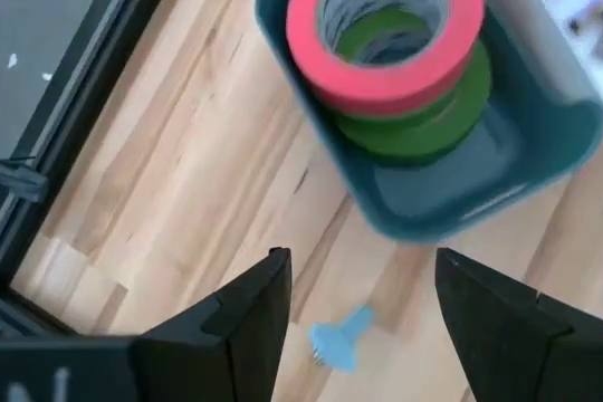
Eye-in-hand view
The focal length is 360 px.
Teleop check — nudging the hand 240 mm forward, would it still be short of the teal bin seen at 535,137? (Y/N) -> N.
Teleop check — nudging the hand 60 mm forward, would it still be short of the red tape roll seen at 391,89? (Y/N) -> Y.
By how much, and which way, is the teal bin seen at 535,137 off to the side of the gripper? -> 134 mm to the right.
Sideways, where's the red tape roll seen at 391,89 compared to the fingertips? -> 23 mm to the right.
